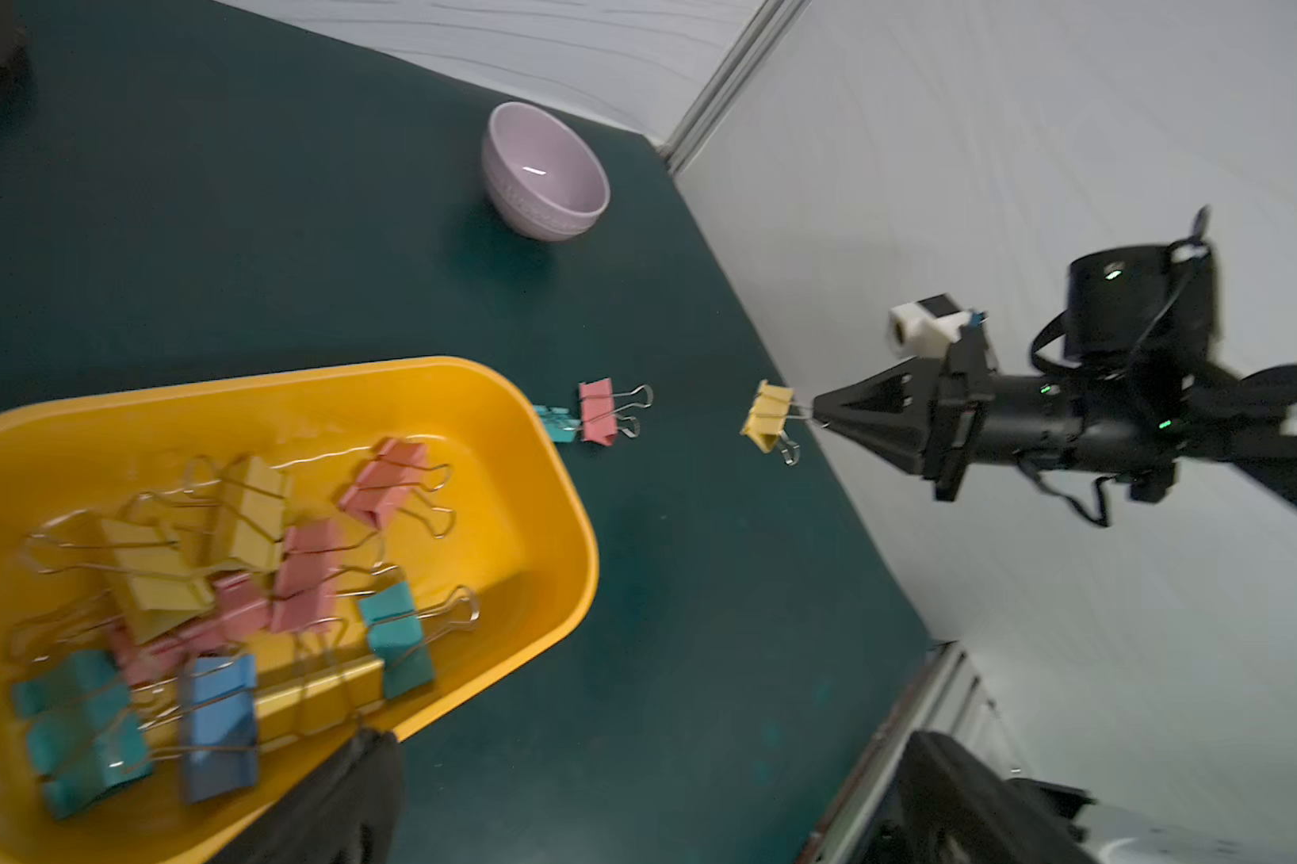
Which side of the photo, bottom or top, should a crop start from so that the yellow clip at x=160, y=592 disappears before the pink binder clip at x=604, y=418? Bottom
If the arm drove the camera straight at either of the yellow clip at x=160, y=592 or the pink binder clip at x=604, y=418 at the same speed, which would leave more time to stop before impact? The pink binder clip
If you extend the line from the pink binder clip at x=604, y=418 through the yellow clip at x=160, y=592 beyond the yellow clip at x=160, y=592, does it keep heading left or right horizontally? Left
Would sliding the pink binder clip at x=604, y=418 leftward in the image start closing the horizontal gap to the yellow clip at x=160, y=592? Yes
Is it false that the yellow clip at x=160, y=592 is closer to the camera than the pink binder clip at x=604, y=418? No
